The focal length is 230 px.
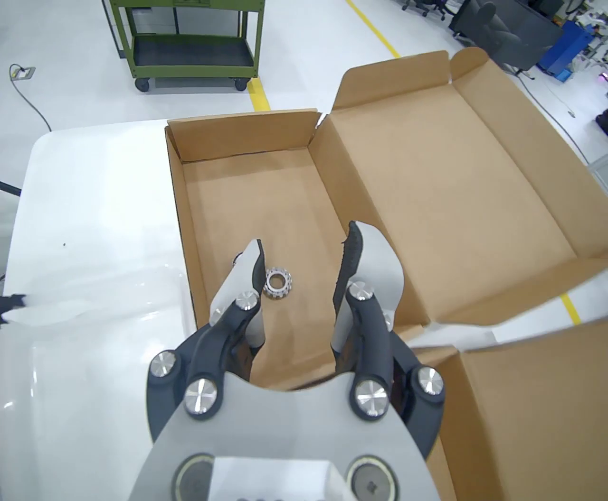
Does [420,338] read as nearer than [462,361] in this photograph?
No

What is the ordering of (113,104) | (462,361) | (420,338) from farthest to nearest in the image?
1. (113,104)
2. (420,338)
3. (462,361)

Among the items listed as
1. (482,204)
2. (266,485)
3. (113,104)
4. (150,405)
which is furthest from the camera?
(113,104)

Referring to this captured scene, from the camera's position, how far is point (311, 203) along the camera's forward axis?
1.077 ft

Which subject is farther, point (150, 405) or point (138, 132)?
point (138, 132)

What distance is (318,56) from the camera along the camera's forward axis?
152.4cm

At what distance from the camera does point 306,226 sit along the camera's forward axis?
31.2cm

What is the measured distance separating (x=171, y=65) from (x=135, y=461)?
1.446m

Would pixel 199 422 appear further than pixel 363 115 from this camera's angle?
No

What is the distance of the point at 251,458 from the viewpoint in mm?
47

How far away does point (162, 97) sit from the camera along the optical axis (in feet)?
3.748

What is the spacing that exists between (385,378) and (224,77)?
1.481 meters

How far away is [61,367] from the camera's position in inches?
8.27

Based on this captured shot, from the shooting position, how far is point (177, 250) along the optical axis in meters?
0.277

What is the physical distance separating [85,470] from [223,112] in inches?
52.95

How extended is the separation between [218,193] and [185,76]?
1201mm

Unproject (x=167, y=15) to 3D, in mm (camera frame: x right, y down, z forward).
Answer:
(-665, -1165, 1077)

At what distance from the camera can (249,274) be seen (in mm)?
102

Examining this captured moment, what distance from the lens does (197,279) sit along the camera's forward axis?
23.6cm

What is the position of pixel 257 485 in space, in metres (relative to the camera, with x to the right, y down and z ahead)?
(-0.008, 0.048, 0.041)

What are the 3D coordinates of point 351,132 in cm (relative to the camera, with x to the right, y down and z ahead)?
(7.4, -14.8, 30.5)

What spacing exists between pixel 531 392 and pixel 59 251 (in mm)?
507

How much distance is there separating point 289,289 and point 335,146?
0.203m
